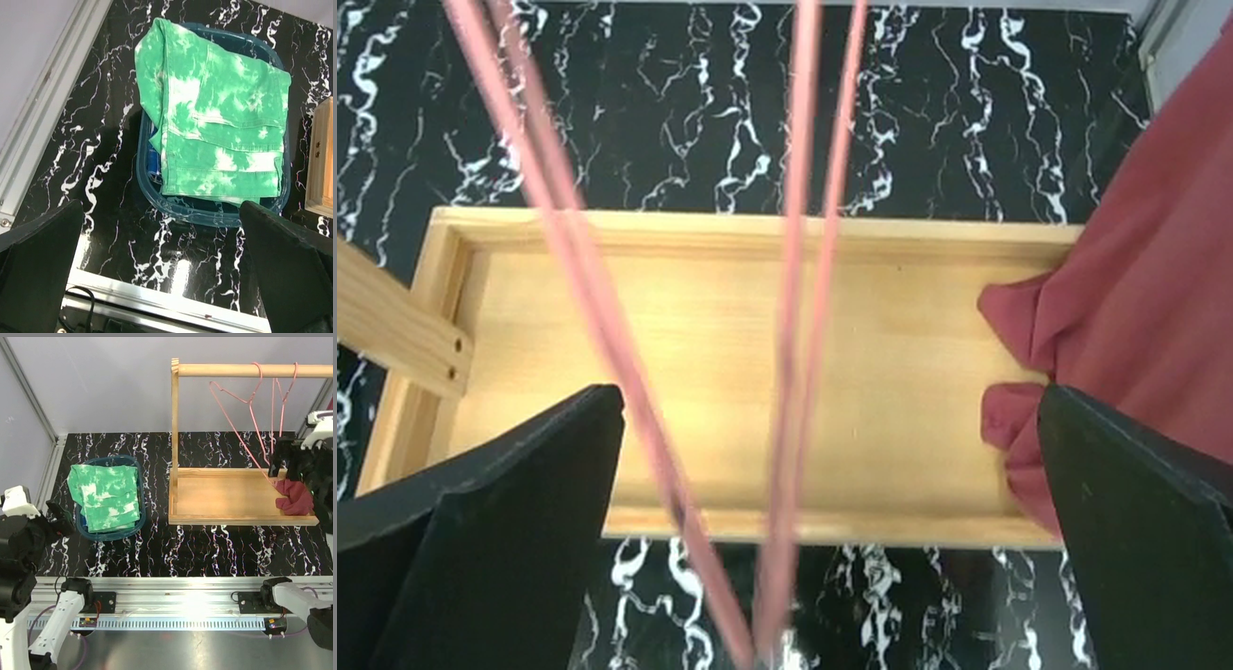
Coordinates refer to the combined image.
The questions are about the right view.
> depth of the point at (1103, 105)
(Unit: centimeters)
Around 65.1 cm.
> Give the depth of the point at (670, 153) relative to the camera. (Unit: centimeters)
65.4 cm, roughly.
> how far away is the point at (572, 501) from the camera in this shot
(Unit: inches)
The depth is 5.0 in.
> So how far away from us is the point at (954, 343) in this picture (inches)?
Around 22.6 in.
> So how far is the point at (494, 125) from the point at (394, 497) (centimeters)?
~65.0 cm
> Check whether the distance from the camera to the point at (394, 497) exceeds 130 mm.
no
